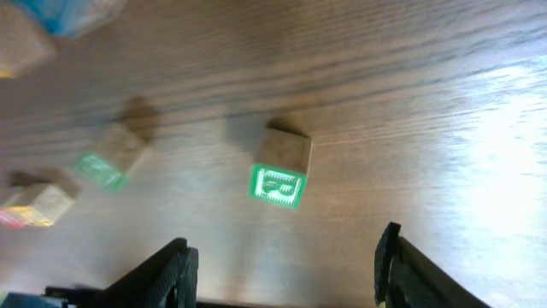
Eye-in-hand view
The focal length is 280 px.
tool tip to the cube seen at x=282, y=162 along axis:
6.5 centimetres.
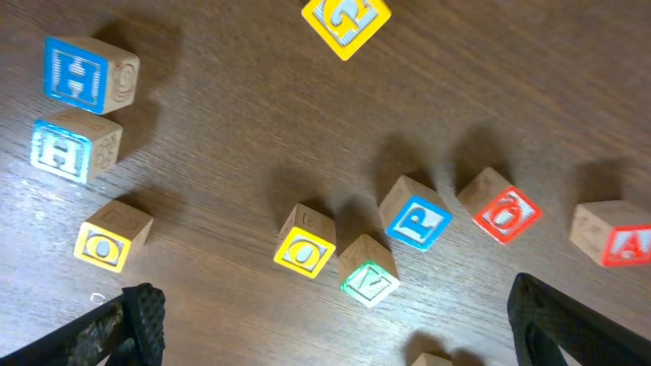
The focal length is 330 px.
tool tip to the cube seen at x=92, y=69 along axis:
10.1 centimetres.
